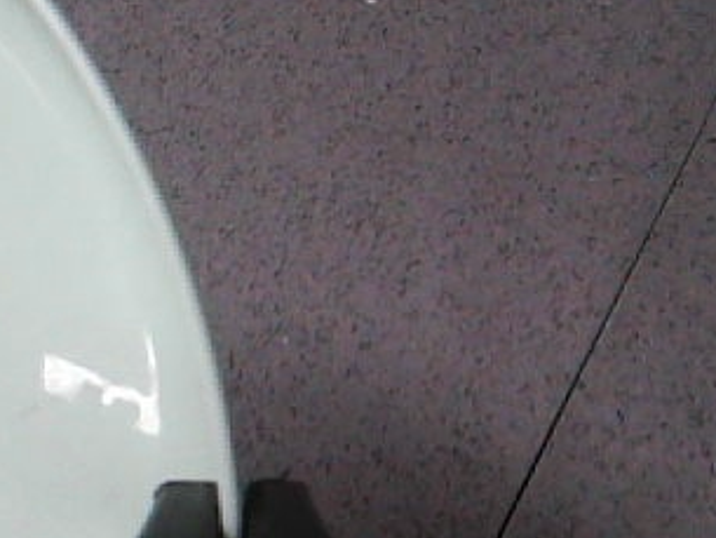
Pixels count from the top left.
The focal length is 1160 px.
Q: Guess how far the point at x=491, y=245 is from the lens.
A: Roughly 47.5 centimetres
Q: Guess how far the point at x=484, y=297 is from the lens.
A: Roughly 46.3 centimetres
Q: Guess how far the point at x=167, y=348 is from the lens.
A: Roughly 12.7 centimetres
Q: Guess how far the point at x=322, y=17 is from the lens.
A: Roughly 54.2 centimetres
